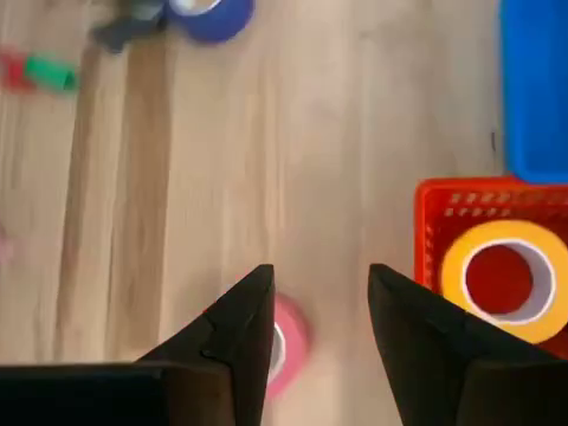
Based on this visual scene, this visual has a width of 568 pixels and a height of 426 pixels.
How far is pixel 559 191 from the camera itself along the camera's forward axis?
0.16 m

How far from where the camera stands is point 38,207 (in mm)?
304

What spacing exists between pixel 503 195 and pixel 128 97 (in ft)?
0.86

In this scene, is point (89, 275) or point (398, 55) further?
point (89, 275)

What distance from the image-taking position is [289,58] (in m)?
0.26

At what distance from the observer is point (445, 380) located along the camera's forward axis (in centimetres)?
6.3

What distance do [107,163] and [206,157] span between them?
83mm

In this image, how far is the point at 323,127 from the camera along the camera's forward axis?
0.25 metres

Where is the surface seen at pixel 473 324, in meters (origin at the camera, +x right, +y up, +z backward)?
(0.034, -0.020, -0.067)

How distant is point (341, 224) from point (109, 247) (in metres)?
0.17

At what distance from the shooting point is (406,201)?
228 mm

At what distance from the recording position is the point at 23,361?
29.0cm

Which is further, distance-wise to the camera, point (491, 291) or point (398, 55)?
point (398, 55)

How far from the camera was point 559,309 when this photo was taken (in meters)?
0.18

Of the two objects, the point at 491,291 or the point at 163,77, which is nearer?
the point at 491,291

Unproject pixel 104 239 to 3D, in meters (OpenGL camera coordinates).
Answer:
(-0.133, -0.020, -0.284)

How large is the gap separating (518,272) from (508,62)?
0.358 ft
